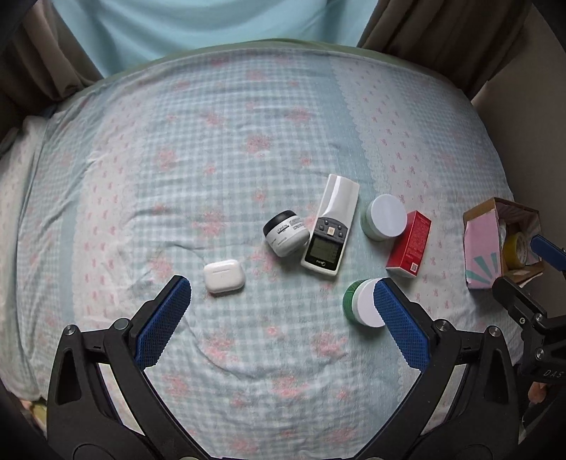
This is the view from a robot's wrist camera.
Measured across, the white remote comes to 5.6 centimeters.
